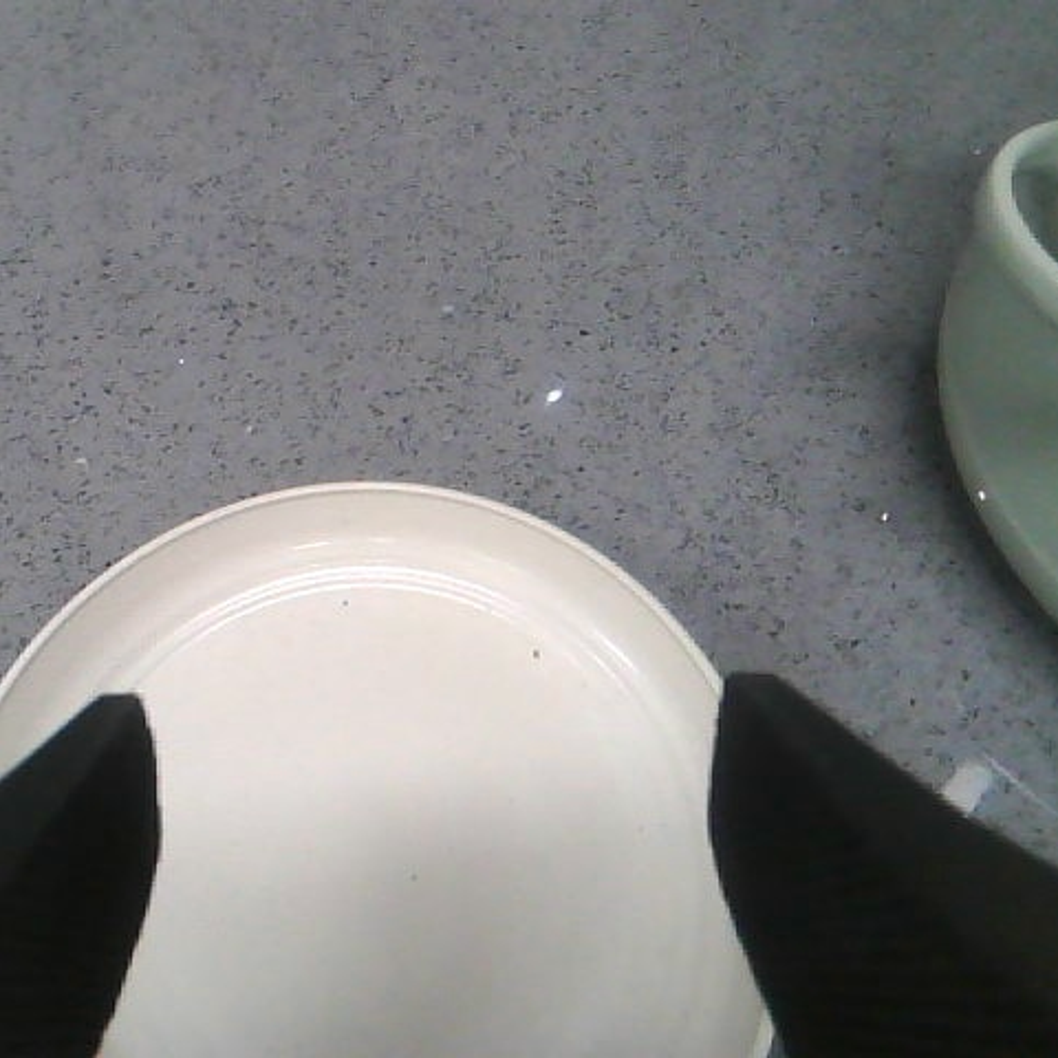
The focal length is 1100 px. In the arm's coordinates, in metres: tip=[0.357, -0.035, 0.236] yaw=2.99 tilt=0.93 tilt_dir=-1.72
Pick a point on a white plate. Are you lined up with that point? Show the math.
White plate: pixel (435, 726)
Going straight down, the gripper lands at: (412, 978)
Offset right in the image ≈ 0.006 m
Offset up in the image ≈ 0.062 m
Image right, in the arm's axes = (cos(yaw), sin(yaw)) = (cos(2.99), sin(2.99)) = (-0.989, 0.151)
Image up, in the arm's axes = (-sin(yaw), cos(yaw)) = (-0.151, -0.989)
Move = offset right × image right + offset up × image up = 0.006 × (-0.989, 0.151) + 0.062 × (-0.151, -0.989) = (-0.015, -0.060) m
New position = tip + move = (0.357, -0.035) + (-0.015, -0.060) = (0.342, -0.095) m
Length of the move = √((-0.015)² + (-0.060)²) = 0.062 m
Lined up (within 0.02 m)? 0.062 ≥ 0.02, so no
